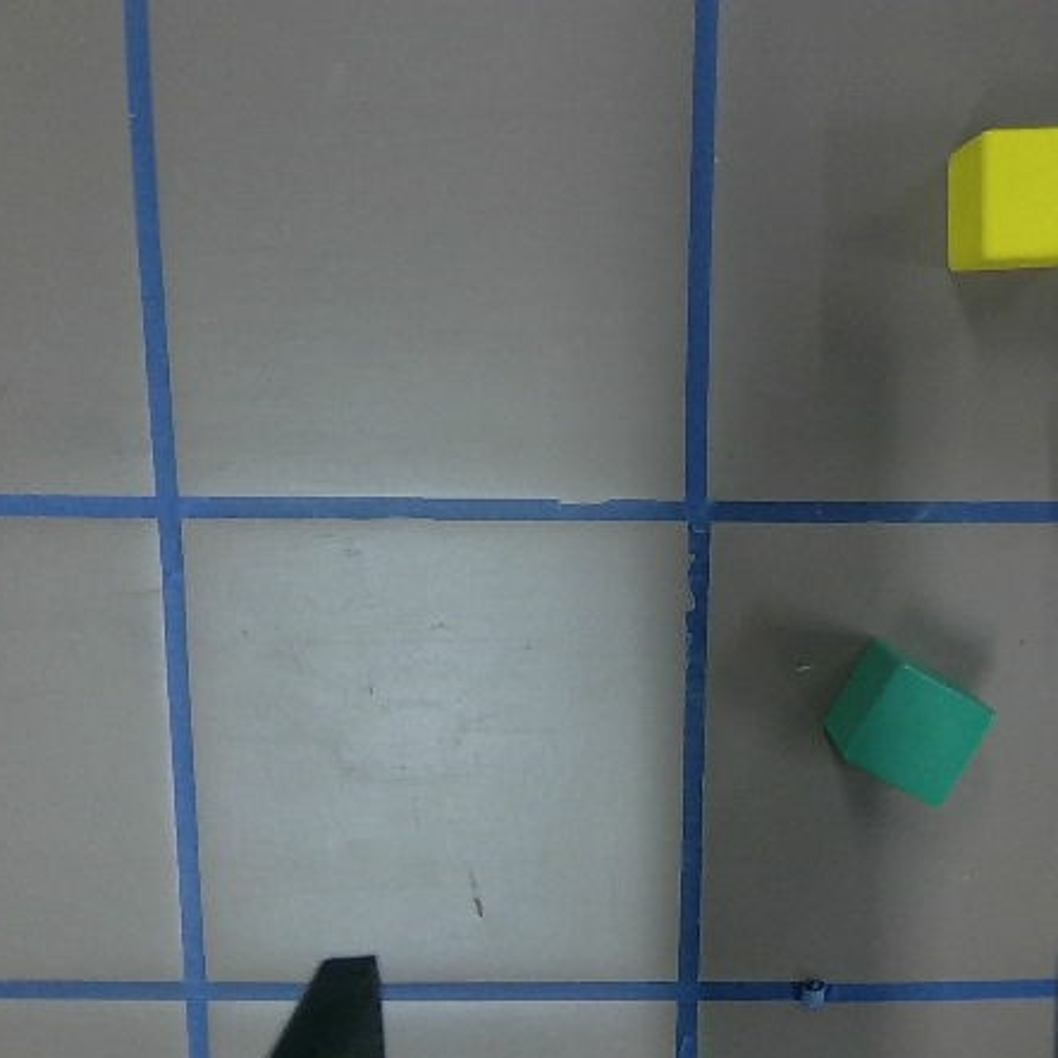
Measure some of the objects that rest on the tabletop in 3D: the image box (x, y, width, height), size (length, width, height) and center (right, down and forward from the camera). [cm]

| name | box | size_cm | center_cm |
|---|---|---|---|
| green cube | [824, 642, 170, 163] | [5.4, 4.9, 5.4] | [16.4, 8.2, 48.0] |

